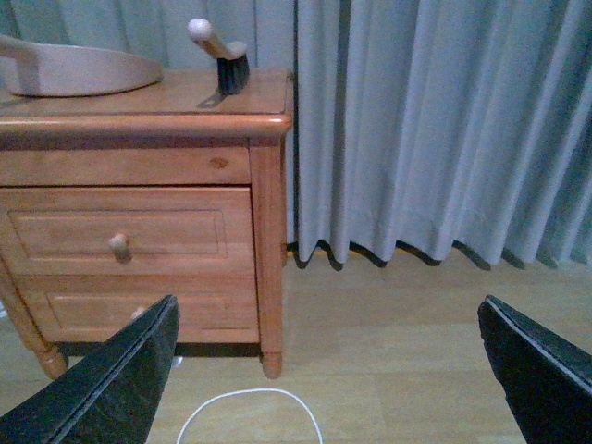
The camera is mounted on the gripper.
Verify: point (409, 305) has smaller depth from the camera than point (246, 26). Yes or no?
No

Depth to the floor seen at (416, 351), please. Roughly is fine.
77 cm

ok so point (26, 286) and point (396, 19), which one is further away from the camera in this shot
Point (396, 19)

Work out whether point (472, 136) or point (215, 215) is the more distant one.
Point (472, 136)

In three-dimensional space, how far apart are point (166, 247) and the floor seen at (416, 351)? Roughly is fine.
55 cm

